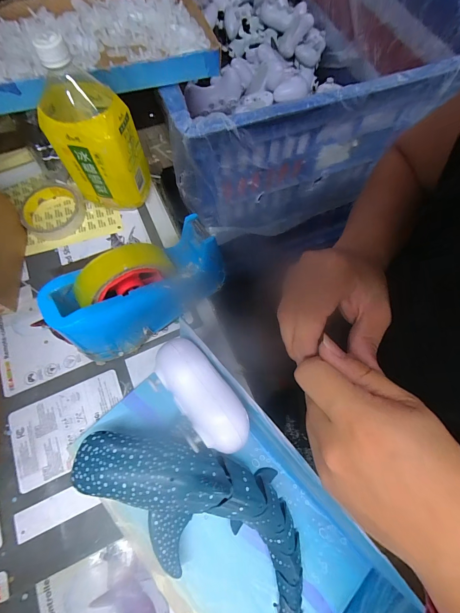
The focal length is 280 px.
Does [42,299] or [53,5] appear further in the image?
[53,5]

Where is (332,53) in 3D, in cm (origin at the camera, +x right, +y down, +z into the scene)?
(29.8, -73.5, 82.2)

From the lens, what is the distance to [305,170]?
0.534 m

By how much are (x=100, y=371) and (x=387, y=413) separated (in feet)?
1.051

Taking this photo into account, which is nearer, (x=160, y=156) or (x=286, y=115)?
(x=286, y=115)

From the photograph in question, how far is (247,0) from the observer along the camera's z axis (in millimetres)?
872

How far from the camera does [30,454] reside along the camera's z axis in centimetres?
32.0

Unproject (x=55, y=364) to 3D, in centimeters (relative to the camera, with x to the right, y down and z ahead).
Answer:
(-22.1, 7.3, 35.9)

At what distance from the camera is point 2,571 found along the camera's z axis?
28.4 centimetres

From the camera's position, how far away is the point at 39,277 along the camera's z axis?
0.403m

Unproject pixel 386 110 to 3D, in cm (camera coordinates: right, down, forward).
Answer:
(25.9, -32.6, 46.9)

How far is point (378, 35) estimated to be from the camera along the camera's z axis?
2.274 ft

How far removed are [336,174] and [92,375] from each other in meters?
0.580

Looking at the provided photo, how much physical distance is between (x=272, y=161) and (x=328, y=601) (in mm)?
550

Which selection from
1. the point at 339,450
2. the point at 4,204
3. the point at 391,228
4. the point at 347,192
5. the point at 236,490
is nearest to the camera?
the point at 339,450

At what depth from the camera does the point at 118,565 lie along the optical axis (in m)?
0.285

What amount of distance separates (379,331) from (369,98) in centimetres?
41.9

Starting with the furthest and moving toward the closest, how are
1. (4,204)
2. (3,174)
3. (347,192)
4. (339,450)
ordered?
(347,192), (3,174), (4,204), (339,450)

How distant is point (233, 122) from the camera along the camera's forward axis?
378 millimetres

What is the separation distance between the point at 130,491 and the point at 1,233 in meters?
0.361

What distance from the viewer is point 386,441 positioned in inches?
5.61

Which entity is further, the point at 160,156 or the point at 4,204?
the point at 160,156

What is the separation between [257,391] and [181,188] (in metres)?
0.407
